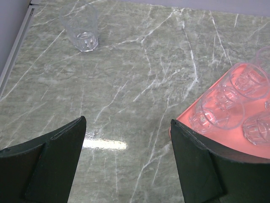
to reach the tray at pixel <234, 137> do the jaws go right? yep
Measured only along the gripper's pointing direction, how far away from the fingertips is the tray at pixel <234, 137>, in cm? 10.0 centimeters
